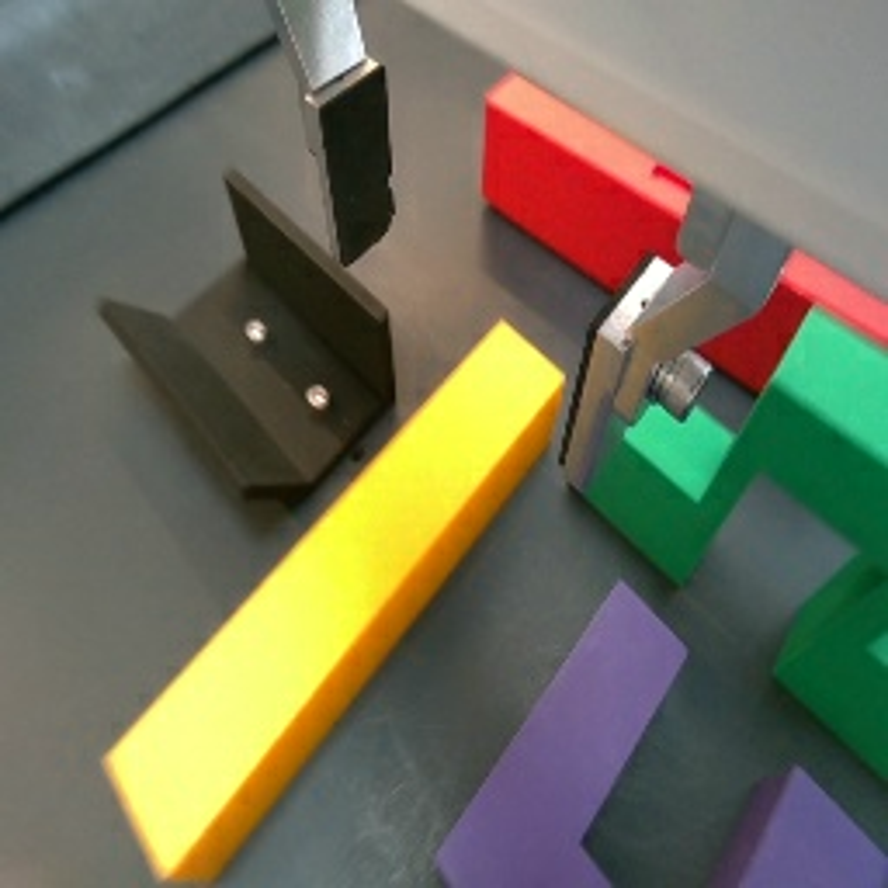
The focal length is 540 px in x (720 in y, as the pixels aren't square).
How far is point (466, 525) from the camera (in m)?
0.23
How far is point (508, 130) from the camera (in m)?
0.30
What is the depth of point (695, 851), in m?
0.19
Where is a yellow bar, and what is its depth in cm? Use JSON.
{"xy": [199, 771], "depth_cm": 17.2}
